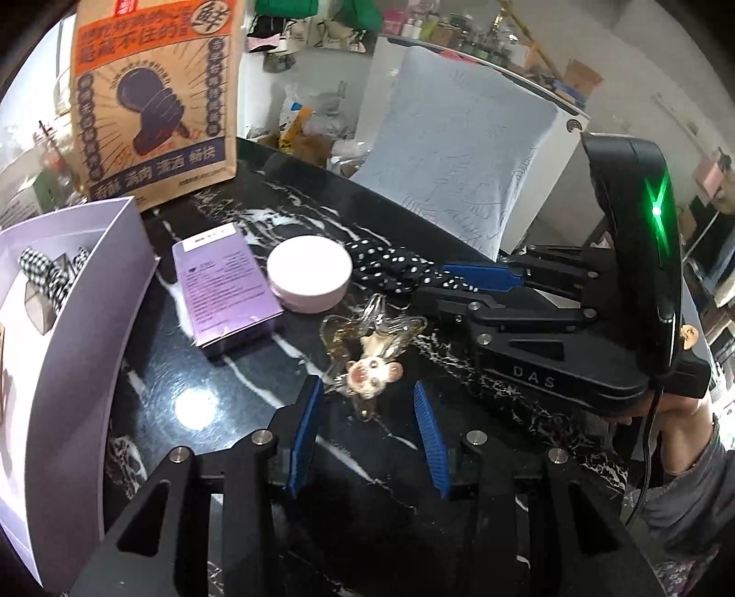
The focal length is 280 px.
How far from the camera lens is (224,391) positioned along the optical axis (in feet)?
0.420

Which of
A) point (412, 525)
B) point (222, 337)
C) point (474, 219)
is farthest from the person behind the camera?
point (474, 219)

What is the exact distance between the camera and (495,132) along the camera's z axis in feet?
1.833

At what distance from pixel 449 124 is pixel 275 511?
79.3 cm

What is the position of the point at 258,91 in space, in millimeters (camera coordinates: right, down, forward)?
(-746, -1520, 1403)

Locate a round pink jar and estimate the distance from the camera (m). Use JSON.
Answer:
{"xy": [308, 274], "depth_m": 0.157}

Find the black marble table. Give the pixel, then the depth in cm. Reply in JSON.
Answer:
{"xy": [257, 376], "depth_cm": 13.7}

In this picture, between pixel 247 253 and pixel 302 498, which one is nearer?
pixel 302 498

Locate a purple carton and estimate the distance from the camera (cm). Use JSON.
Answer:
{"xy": [225, 286], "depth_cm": 14.7}

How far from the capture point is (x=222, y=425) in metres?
0.117

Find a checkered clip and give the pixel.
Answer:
(50, 271)

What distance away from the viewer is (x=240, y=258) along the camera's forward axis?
16.1 cm

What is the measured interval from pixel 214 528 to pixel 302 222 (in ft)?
0.714

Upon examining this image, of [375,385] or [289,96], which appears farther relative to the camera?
[289,96]

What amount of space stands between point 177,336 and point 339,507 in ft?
0.420

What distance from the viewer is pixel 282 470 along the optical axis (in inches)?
2.54

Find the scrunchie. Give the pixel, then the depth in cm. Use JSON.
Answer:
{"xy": [391, 266], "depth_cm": 17.8}

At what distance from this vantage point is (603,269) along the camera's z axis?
12.2 centimetres

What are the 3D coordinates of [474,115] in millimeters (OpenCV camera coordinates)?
(278, -503, 557)

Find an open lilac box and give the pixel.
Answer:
[87, 331]

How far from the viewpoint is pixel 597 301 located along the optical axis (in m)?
0.106

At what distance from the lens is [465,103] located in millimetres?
551

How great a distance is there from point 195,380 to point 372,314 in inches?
4.26
